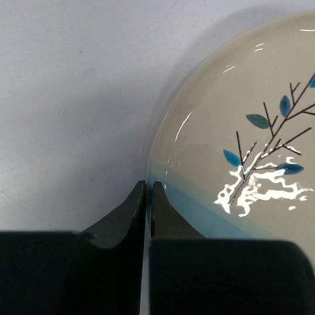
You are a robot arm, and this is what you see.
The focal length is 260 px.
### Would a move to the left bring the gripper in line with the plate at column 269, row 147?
No

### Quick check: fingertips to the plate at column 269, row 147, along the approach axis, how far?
Approximately 0.016 meters

